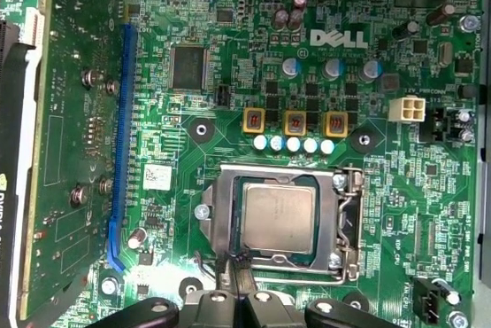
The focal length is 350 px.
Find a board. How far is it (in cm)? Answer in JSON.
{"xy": [349, 14], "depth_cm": 16.3}
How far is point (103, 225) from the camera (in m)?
0.15
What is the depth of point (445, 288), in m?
0.15
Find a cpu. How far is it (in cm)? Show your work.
Position in the image: (278, 219)
Edge pixels: (241, 216), (314, 220)
Apparent span = sqrt((314 - 241)**2 + (220 - 216)**2) = 73 px
Actual span ~ 3.2 cm
Depth = focal length * actual span / apparent span = 350 * 3.2 / 73 = 15.3 cm
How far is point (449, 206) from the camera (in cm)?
15.6
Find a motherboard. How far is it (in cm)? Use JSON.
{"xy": [341, 31], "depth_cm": 16.3}
